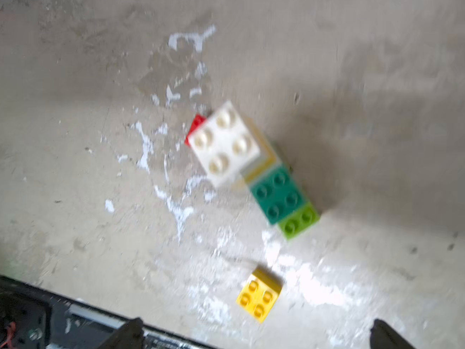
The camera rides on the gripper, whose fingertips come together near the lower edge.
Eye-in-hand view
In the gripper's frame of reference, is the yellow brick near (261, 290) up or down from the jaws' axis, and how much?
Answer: down: 8.4 cm
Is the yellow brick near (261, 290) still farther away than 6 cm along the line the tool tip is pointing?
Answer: yes
